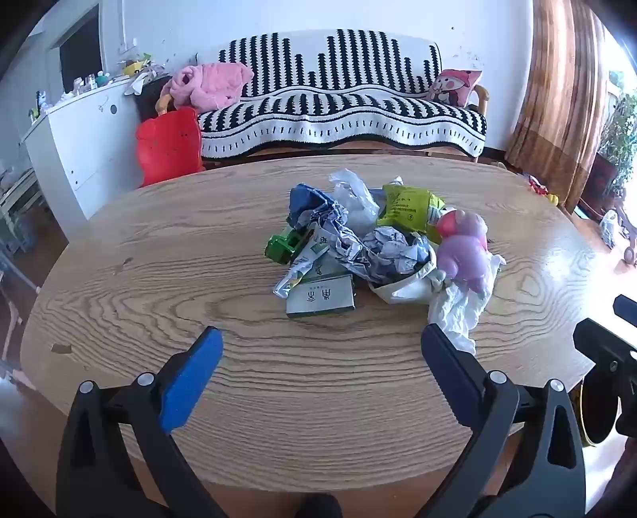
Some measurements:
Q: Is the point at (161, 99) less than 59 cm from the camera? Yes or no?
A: no
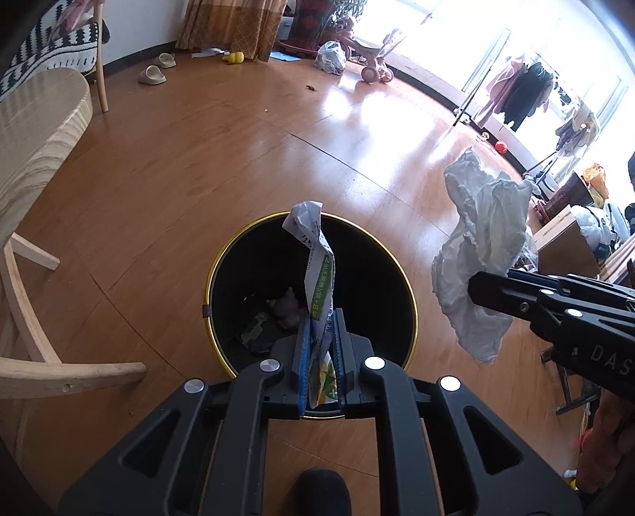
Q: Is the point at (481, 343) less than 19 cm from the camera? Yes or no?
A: yes
